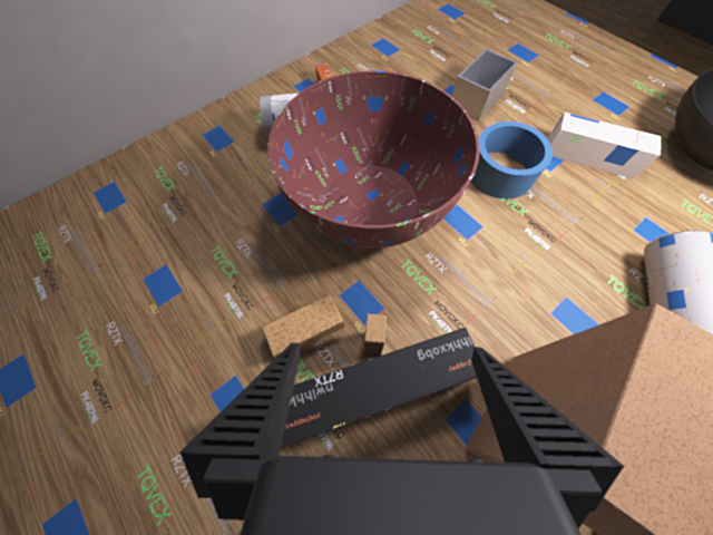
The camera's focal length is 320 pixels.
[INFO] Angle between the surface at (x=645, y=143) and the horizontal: 0°
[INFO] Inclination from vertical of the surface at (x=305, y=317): 90°
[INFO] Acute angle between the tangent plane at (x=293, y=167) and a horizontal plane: 68°
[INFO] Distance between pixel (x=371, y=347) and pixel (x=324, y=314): 6 cm
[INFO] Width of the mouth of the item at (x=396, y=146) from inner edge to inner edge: 21 cm
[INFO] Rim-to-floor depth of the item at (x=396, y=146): 11 cm
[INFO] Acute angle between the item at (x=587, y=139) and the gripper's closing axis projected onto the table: 22°
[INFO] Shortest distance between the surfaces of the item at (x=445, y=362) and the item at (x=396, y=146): 10 cm
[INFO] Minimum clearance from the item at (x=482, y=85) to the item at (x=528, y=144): 6 cm
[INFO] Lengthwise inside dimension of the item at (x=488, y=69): 8 cm
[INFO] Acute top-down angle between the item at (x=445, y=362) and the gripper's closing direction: 19°
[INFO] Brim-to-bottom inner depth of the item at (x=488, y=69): 5 cm
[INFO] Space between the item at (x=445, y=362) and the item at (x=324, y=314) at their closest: 4 cm
